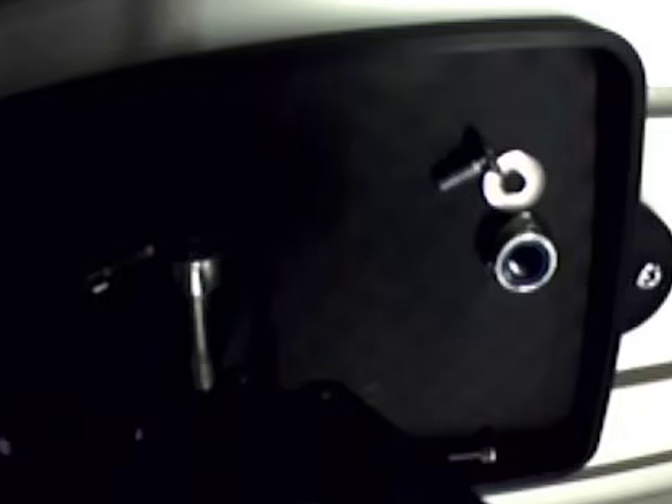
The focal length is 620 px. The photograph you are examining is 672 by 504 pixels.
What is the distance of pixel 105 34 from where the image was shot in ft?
0.476

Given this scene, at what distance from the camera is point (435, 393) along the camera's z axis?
0.645ft

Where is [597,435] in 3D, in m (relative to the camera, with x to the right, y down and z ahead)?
(0.089, 0.062, 0.190)

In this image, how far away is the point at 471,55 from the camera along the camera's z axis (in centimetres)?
14.6

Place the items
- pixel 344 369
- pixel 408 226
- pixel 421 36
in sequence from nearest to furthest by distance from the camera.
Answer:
pixel 421 36
pixel 408 226
pixel 344 369

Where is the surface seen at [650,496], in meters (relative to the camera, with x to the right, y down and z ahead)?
(0.142, 0.108, 0.235)

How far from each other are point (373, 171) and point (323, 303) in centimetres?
4.3

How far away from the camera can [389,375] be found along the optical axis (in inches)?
7.59

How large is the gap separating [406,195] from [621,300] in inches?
2.74

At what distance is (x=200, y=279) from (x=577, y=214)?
4.19 inches

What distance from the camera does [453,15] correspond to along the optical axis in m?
0.145

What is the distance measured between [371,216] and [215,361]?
2.42 inches

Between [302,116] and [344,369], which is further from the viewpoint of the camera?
[344,369]

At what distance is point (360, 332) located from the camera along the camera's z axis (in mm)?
184

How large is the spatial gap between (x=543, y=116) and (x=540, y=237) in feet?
0.104

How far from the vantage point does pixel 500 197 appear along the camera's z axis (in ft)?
0.533

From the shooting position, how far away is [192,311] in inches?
6.55

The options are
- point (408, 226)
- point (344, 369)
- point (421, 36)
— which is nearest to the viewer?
point (421, 36)

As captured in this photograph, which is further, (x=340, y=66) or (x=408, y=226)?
(x=408, y=226)

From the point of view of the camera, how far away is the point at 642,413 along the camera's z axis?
21.0 cm

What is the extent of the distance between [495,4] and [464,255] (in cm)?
7.0

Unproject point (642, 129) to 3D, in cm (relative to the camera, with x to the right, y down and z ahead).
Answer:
(7.7, -3.1, 13.9)
